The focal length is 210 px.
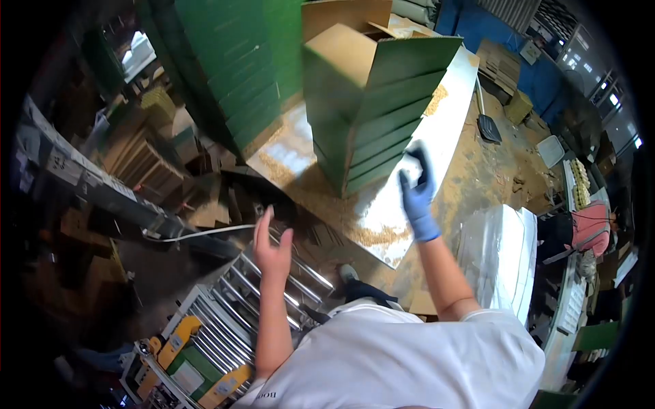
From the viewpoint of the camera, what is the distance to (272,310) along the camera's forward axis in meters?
0.377

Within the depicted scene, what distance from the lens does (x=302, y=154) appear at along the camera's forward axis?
882 millimetres

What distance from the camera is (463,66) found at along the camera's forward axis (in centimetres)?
142.7

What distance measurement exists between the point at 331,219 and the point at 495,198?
2.033 m

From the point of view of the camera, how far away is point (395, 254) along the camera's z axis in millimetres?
728

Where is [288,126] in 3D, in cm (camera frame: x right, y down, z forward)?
(-19.1, -34.0, 93.5)

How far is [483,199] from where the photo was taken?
173.1 centimetres

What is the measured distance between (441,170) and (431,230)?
2.038ft

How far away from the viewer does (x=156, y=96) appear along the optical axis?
5.010ft

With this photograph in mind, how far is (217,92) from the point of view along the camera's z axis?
0.492 metres

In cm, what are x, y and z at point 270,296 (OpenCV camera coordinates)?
(-11.8, 19.8, 37.8)

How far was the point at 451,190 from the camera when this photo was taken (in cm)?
171.6

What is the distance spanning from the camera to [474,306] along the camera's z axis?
29.5cm

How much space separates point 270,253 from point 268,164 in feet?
1.780

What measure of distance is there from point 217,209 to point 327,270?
2.736ft

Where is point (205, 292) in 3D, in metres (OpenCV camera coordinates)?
(-0.529, 0.403, 0.716)
